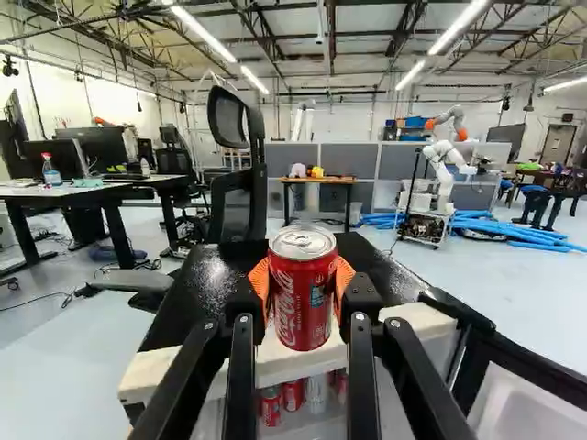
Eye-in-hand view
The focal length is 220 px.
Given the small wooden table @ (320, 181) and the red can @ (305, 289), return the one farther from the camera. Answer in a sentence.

Ranking the small wooden table @ (320, 181) and the red can @ (305, 289) by depth, the farther comes out as the small wooden table.

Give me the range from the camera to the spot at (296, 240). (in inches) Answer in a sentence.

In camera coordinates, the spot at (296, 240) has a depth of 7.2 inches.

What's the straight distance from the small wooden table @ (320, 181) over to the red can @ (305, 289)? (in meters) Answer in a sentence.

In the real scene, the small wooden table @ (320, 181) and the red can @ (305, 289) are separated by 2.680 meters, point to point.

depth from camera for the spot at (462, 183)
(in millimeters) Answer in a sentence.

Along the camera's viewing axis, the spot at (462, 183) is 3196 millimeters out.

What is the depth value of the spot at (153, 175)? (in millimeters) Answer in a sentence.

Relative to the camera, the spot at (153, 175) sits at a depth of 2288 millimeters.

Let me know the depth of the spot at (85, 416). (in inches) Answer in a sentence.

The z-distance from the camera to the spot at (85, 416) is 34.9 inches.

